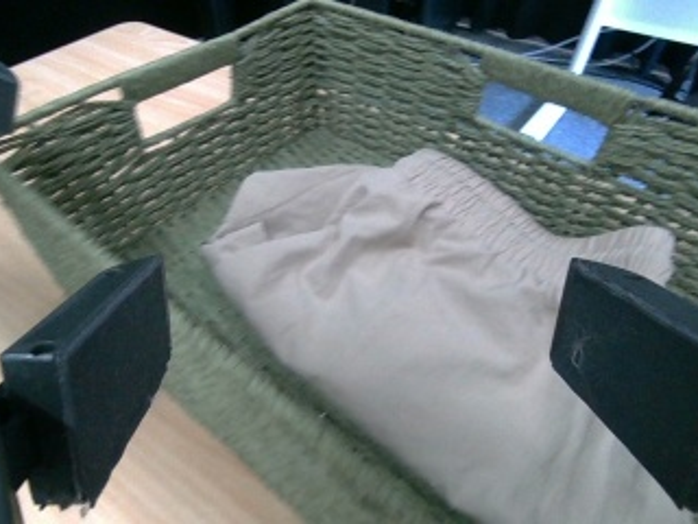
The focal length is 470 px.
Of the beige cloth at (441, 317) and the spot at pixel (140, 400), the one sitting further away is the beige cloth at (441, 317).
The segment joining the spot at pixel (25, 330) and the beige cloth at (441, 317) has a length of 0.255 m.
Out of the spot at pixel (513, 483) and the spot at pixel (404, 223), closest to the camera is the spot at pixel (513, 483).
